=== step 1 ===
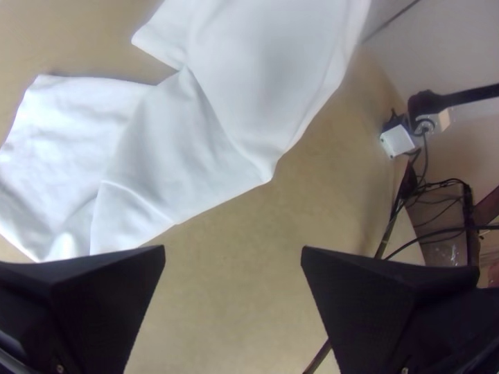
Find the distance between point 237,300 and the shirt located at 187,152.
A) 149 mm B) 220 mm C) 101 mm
A) 149 mm

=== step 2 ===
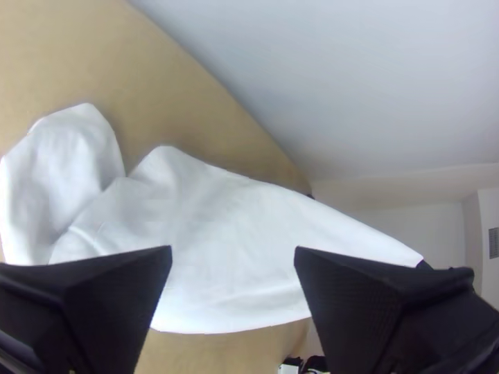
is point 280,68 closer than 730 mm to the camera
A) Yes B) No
A) Yes

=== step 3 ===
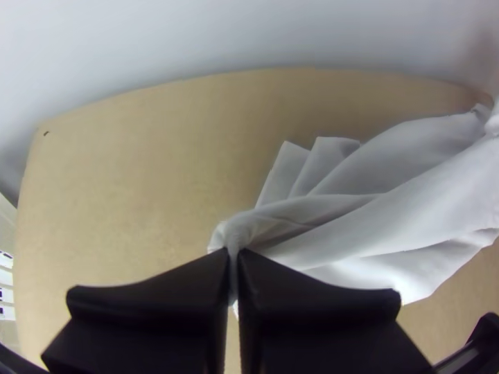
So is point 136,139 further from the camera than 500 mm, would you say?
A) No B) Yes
A) No

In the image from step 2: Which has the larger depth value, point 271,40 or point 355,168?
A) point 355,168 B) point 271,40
A) point 355,168

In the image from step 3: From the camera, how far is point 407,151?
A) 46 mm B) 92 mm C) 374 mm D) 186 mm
D) 186 mm

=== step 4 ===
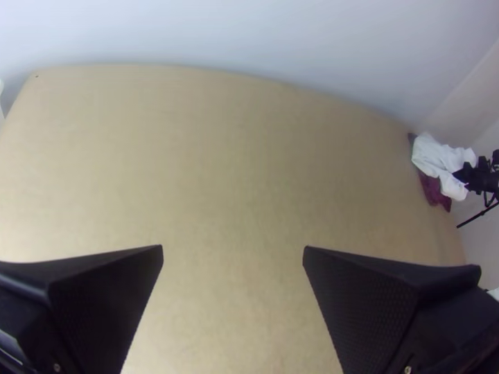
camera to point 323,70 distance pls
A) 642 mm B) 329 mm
A) 642 mm

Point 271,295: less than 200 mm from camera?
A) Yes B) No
B) No

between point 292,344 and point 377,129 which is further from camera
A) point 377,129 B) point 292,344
A) point 377,129

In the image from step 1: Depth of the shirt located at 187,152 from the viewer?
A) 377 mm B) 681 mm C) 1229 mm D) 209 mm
D) 209 mm

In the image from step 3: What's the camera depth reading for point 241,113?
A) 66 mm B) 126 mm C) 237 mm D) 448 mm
C) 237 mm

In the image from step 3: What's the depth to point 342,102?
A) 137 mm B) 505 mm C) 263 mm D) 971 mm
C) 263 mm

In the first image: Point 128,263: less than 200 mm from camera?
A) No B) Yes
B) Yes

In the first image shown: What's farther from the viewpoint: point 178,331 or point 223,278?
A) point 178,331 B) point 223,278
B) point 223,278

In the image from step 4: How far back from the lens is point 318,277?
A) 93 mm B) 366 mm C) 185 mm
A) 93 mm

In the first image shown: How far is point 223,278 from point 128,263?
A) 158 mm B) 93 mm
A) 158 mm

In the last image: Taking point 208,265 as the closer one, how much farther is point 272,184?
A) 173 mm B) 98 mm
B) 98 mm

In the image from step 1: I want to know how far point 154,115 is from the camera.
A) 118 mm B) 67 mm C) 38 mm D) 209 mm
D) 209 mm

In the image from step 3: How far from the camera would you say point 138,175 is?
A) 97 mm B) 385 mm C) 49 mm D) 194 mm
D) 194 mm

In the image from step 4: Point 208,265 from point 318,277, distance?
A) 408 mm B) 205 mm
B) 205 mm

